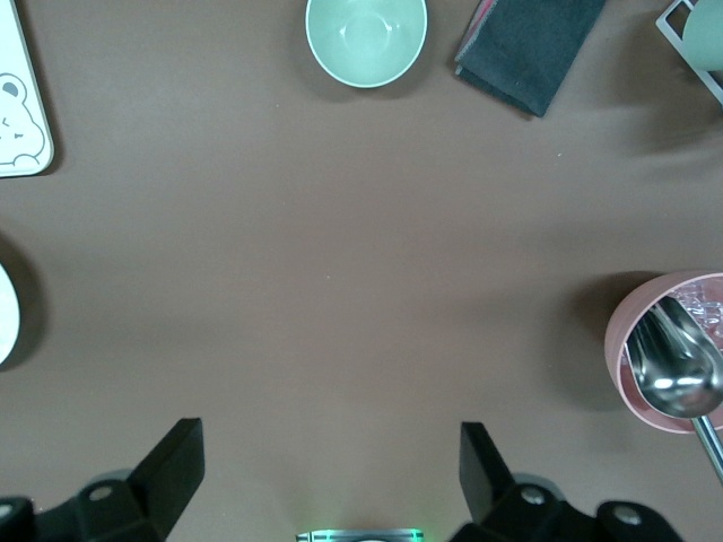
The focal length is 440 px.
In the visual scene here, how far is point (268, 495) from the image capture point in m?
0.640

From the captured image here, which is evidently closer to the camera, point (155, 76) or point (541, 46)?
point (541, 46)

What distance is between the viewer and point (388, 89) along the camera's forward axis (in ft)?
1.600

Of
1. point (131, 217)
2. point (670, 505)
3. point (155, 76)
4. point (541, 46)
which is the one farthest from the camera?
point (670, 505)

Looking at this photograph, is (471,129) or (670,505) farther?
(670,505)

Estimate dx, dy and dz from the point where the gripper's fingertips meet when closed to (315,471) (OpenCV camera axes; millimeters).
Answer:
(-60, 227, 464)

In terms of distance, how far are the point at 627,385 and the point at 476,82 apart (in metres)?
0.397

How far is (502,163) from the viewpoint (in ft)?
1.667

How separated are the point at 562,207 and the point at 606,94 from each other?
5.18 inches

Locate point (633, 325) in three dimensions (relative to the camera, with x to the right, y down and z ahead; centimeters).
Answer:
(29.0, 5.7, 46.8)

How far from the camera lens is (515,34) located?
0.449 m

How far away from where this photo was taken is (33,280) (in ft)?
1.820

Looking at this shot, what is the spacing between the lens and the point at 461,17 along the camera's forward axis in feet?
1.532

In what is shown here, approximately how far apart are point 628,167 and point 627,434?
0.367 meters

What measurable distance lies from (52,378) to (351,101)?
54.4 centimetres

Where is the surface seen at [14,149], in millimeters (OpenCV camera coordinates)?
(-408, -144, 505)

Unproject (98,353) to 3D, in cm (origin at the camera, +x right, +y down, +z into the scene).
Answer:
(-35.6, 10.9, 58.2)

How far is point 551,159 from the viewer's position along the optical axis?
19.93 inches

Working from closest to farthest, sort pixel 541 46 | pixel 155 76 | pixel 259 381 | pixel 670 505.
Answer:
pixel 541 46, pixel 155 76, pixel 259 381, pixel 670 505

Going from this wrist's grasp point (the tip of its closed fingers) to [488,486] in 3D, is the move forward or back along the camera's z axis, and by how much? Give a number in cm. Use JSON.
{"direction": "back", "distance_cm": 5.0}

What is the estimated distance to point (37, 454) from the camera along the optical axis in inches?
24.63

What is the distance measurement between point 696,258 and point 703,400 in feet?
0.562

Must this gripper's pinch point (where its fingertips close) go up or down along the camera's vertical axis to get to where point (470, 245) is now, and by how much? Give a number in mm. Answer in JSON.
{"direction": "up", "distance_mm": 93}

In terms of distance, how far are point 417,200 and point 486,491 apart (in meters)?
0.431

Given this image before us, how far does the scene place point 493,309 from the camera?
1.830 feet

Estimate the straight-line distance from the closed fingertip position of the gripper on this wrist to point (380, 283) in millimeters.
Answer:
390

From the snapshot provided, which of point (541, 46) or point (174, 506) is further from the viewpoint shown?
point (541, 46)
